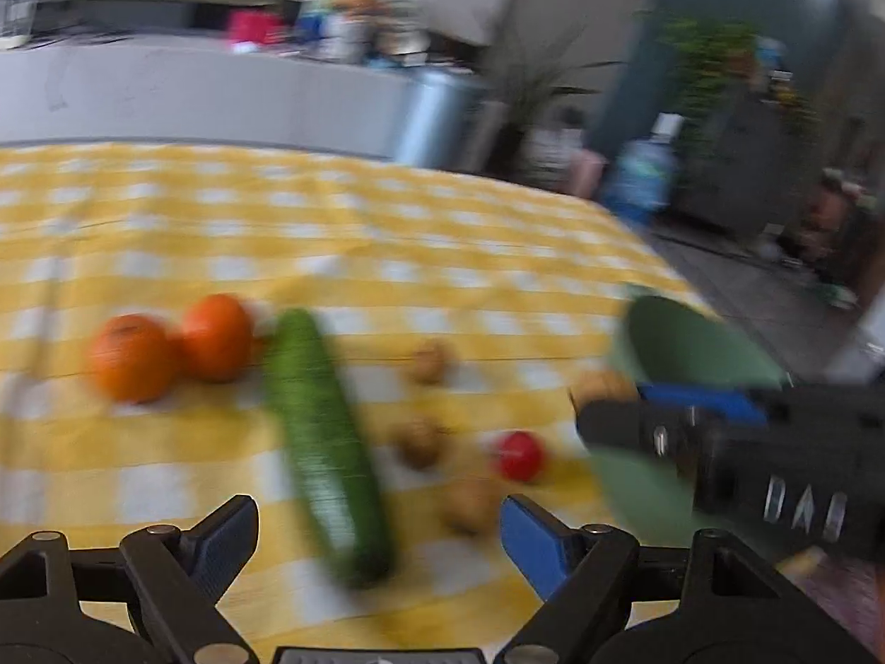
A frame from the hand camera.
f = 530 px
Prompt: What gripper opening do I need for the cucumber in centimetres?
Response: 3.2 cm

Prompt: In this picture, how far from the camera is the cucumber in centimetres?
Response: 20.9 cm

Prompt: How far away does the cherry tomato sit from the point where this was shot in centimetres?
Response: 25.8 cm

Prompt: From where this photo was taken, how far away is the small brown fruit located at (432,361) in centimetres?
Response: 29.9 cm

